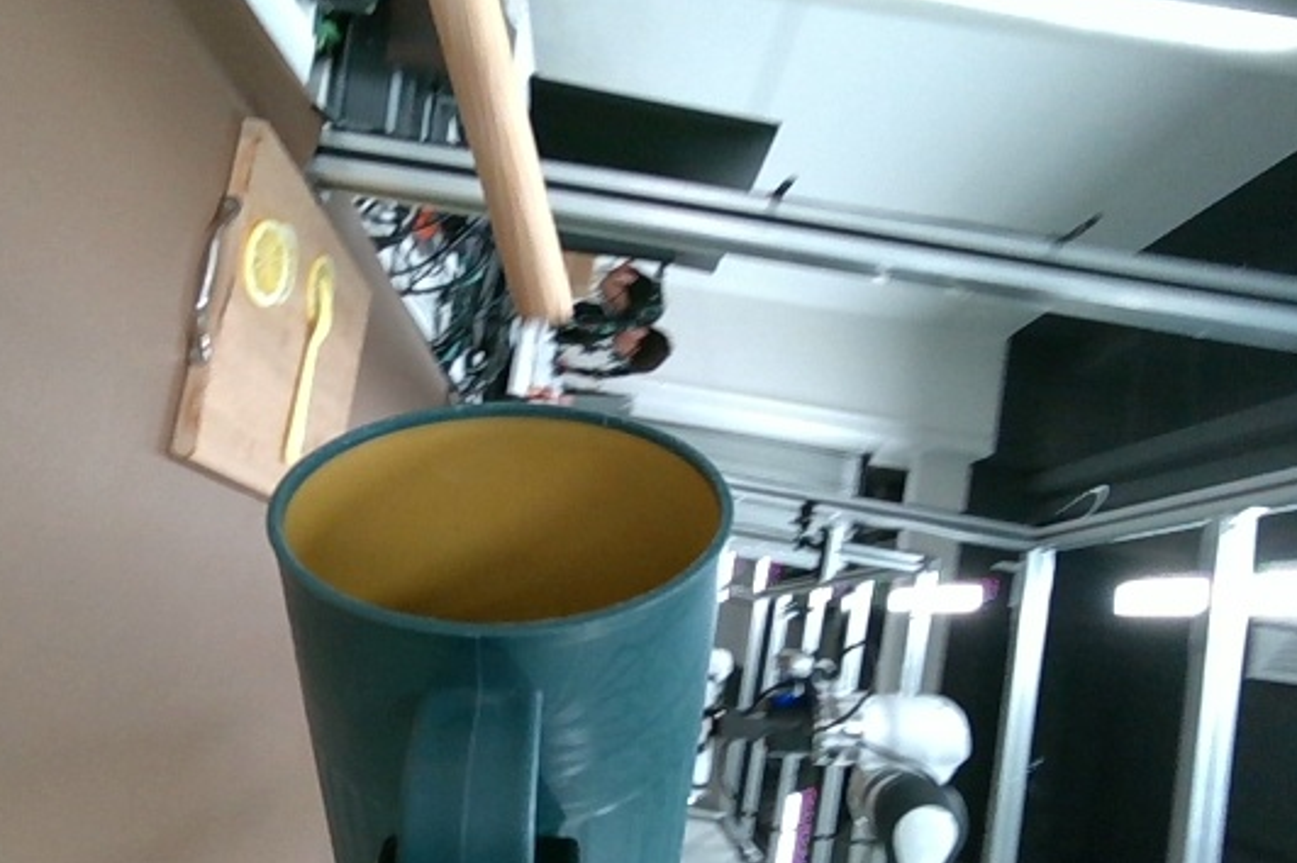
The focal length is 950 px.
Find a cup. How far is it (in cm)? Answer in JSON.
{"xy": [493, 644], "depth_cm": 12.8}
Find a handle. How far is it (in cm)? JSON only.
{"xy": [471, 842], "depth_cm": 11.5}
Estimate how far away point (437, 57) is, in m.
0.77
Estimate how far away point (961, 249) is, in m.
0.73
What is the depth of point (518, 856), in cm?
11.6
